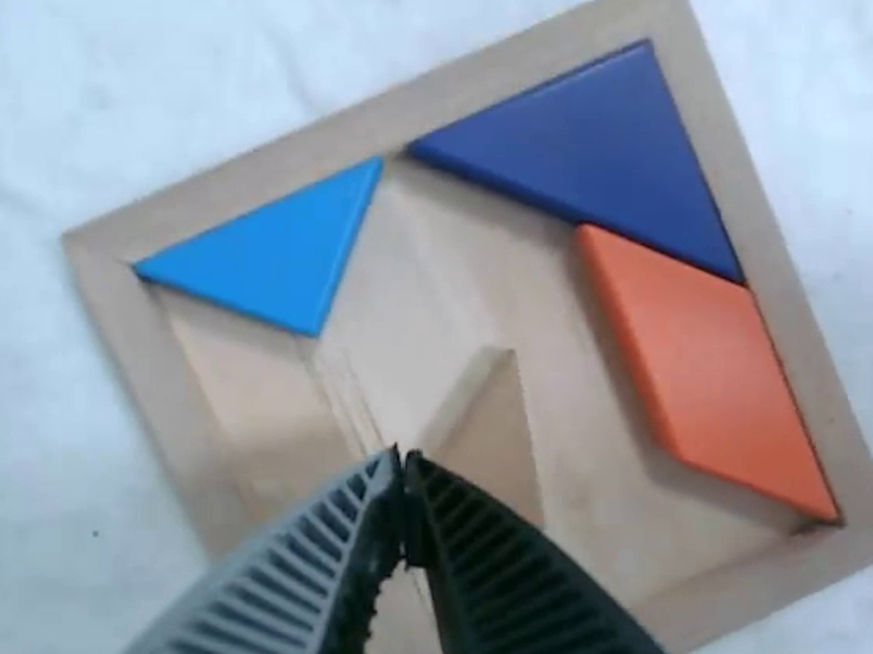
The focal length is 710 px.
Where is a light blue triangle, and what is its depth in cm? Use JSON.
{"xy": [270, 258], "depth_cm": 13.1}
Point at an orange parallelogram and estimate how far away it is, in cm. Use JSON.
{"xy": [712, 371], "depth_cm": 13.6}
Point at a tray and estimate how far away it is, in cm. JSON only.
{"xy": [522, 65], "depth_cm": 13.2}
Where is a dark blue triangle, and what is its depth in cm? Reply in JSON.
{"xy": [593, 148], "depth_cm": 13.2}
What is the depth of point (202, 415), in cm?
13.6
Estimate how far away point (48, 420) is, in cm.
13.7
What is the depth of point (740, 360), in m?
0.136
